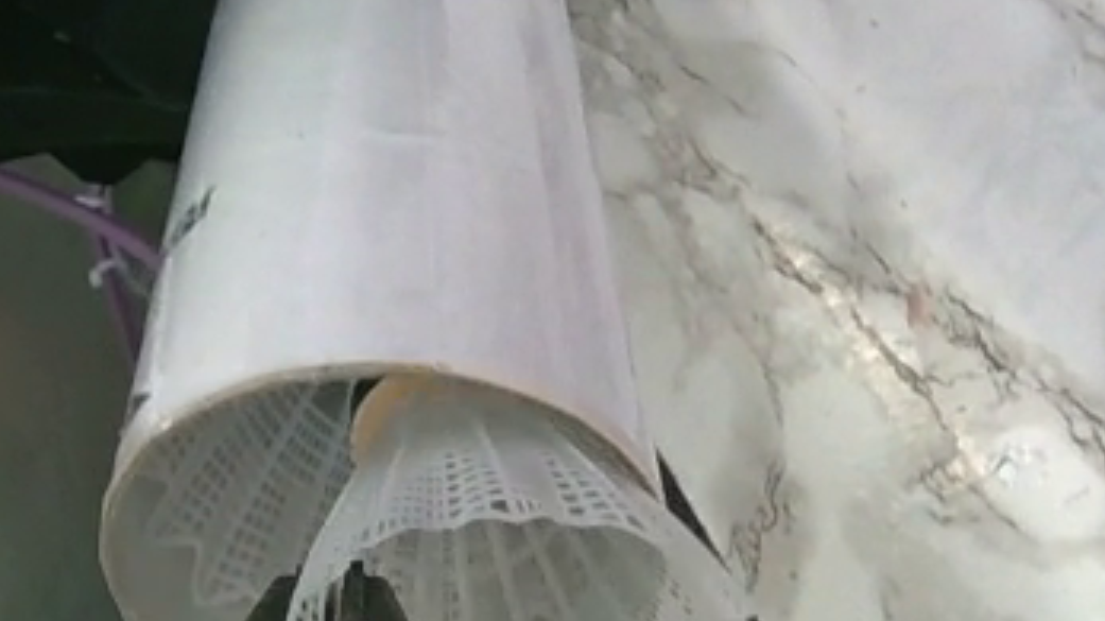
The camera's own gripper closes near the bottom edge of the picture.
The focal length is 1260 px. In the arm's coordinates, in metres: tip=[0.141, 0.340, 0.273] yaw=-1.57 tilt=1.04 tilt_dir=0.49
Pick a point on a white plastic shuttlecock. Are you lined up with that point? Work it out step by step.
White plastic shuttlecock: at (536, 584)
Where the gripper would land if lowered straight down: (420, 580)
Gap right in the picture ≈ 0.014 m
Gap up in the picture ≈ 0.000 m
Picture right, in the arm's axes = (cos(yaw), sin(yaw)) = (cos(-1.57), sin(-1.57)) = (0.001, -1.000)
Picture up, in the arm's axes = (-sin(yaw), cos(yaw)) = (1.000, 0.001)
Move = gap right × picture right + gap up × picture up = 0.014 × (0.001, -1.000) + 0.000 × (1.000, 0.001) = (0.000, -0.014) m
New position = tip + move = (0.141, 0.340) + (0.000, -0.014) = (0.141, 0.326) m
Distance to move = √(0.000² + (-0.014)²) = 0.014 m
Lined up (within 0.02 m)? 0.014 < 0.02, so yes
